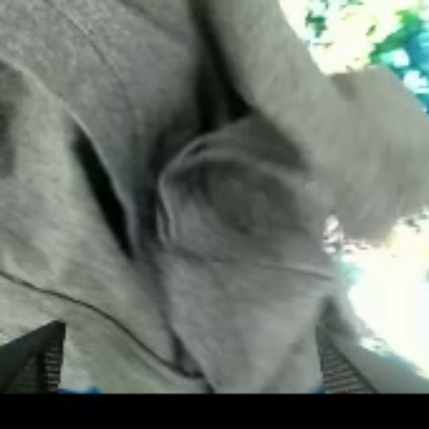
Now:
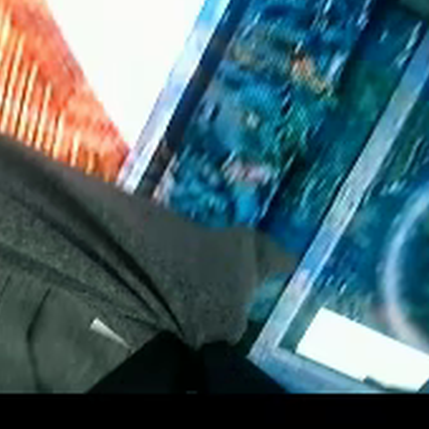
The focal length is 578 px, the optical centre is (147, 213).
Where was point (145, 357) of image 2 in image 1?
on the gripper
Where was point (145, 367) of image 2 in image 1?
on the gripper
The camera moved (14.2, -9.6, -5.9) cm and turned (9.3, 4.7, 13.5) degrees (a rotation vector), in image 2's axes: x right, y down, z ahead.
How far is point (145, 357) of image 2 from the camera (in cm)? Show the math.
In image 1: it moves with the camera, so can't triangulate
Depth ≈ 13.1 cm
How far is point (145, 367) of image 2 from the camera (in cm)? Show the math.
In image 1: it moves with the camera, so can't triangulate
Depth ≈ 12.4 cm
